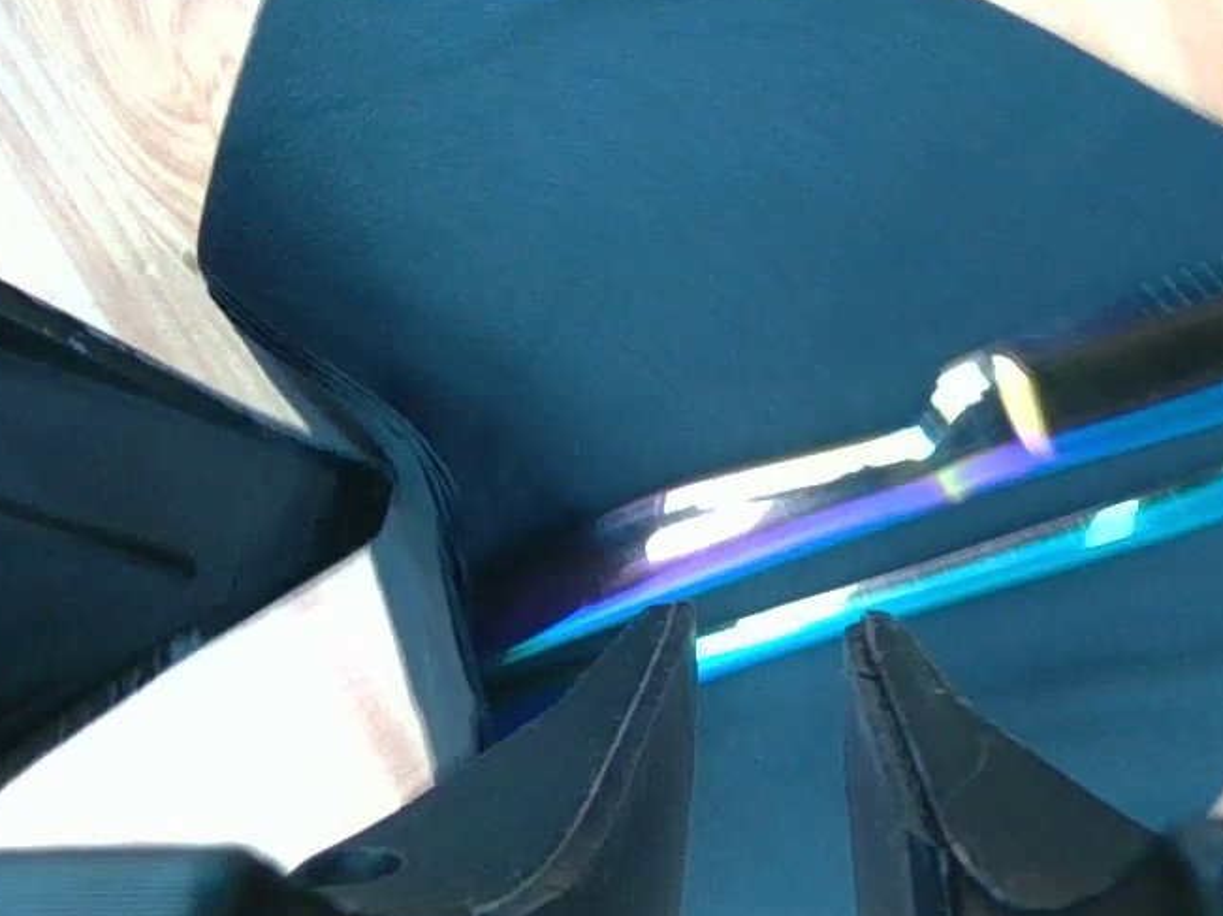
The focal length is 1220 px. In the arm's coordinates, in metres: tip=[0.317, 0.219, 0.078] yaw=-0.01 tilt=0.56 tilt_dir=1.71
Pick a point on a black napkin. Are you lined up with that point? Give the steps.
Black napkin: at (663, 173)
Spot straight below the gripper: (802, 485)
Offset right in the picture ≈ -0.022 m
Offset up in the picture ≈ 0.052 m
Picture right, in the arm's axes = (cos(yaw), sin(yaw)) = (cos(-0.01), sin(-0.01)) = (1.000, -0.010)
Picture up, in the arm's axes = (-sin(yaw), cos(yaw)) = (0.010, 1.000)
Move = offset right × picture right + offset up × picture up = -0.022 × (1.000, -0.010) + 0.052 × (0.010, 1.000) = (-0.021, 0.052) m
Goal = tip + move = (0.317, 0.219) + (-0.021, 0.052) = (0.296, 0.271) m
Length of the move = √((-0.021)² + 0.052²) = 0.056 m
Lined up (within 0.02 m)? 0.056 ≥ 0.02, so no
